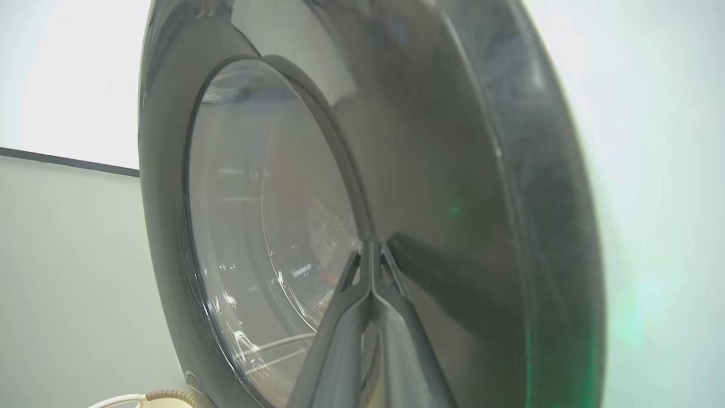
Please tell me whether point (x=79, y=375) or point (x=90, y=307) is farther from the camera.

Point (x=90, y=307)

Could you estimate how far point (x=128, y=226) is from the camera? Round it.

91 cm

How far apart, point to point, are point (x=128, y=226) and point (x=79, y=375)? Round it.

56 cm

